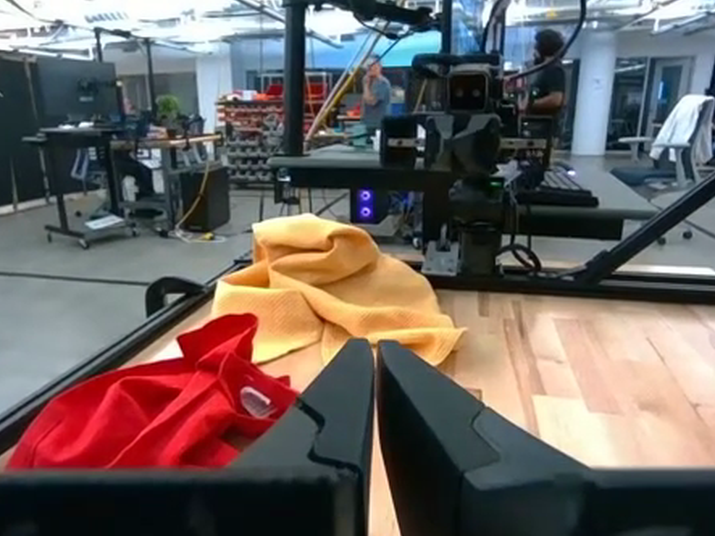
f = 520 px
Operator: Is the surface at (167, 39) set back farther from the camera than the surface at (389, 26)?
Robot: Yep.
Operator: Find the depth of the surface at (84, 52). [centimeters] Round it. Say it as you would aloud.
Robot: Four hundred ninety-six centimetres.
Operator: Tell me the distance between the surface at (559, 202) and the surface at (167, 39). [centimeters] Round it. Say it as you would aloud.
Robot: Five hundred nine centimetres.
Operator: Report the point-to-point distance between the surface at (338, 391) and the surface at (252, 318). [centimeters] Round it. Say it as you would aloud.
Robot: Thirty-nine centimetres.
